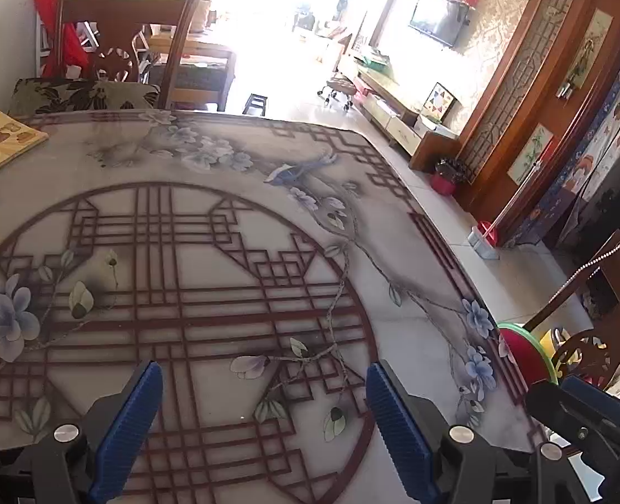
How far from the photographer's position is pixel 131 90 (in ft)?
2.07

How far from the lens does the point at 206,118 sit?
57.9 centimetres

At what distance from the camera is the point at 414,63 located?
9.852 ft

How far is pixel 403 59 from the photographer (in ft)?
10.34

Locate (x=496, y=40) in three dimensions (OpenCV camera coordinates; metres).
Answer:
(1.580, -1.732, 2.083)

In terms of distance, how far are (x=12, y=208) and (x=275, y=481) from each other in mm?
419

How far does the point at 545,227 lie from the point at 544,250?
0.42 meters

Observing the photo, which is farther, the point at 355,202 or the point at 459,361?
the point at 355,202

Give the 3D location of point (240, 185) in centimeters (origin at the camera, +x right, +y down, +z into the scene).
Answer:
(-9.5, -9.3, 46.2)

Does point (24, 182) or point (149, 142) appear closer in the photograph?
point (24, 182)

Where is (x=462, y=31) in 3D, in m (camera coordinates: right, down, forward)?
(1.431, -1.976, 2.381)

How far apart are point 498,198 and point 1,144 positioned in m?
2.71

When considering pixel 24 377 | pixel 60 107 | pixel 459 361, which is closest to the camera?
pixel 24 377

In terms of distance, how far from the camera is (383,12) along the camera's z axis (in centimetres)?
323.8

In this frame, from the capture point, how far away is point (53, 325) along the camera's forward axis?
0.23 metres

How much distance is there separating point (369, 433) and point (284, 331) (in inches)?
5.04

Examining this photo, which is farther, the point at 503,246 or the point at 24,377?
the point at 503,246

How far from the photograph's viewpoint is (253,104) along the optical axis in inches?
92.26

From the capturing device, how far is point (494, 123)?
221.6 centimetres

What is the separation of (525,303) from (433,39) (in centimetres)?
250.4

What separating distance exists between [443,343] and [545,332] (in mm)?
2069

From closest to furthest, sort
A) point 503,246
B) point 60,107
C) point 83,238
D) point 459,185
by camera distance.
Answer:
point 83,238
point 60,107
point 503,246
point 459,185

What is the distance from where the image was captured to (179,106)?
197.7 centimetres
